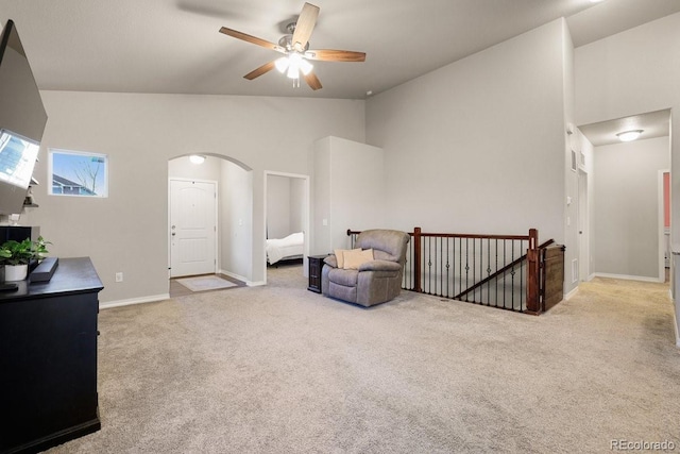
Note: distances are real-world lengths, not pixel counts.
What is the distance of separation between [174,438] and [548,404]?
2167mm

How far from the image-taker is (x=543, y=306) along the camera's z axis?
3855 mm

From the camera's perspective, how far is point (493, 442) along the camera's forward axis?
1.62m

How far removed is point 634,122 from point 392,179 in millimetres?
3724

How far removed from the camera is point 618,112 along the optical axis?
14.5ft

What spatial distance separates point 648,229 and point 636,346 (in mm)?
4274

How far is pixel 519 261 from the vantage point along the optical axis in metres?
4.30

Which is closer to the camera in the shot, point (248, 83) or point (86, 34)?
point (86, 34)

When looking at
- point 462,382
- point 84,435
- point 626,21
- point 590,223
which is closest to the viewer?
point 84,435

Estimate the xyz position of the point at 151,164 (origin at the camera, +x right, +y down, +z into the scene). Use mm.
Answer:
(-2679, -890, 4523)

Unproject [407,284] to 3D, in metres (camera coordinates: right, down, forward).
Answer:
(1.26, 1.07, 5.94)

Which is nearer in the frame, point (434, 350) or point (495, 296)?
point (434, 350)

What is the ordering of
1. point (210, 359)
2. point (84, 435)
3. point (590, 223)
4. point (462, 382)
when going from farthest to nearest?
point (590, 223) → point (210, 359) → point (462, 382) → point (84, 435)

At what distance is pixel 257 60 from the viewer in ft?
13.0

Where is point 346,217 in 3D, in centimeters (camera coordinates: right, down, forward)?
(13, -18, 600)

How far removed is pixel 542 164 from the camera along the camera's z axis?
14.2 ft

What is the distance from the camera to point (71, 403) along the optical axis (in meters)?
1.70

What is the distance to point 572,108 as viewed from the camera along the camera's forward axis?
15.1 ft

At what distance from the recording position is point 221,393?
2098 millimetres

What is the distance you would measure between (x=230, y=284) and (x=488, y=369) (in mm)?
4514

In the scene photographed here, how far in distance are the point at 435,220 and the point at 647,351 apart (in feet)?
10.5

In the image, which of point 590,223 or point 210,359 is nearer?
point 210,359

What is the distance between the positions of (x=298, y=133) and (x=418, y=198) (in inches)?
100
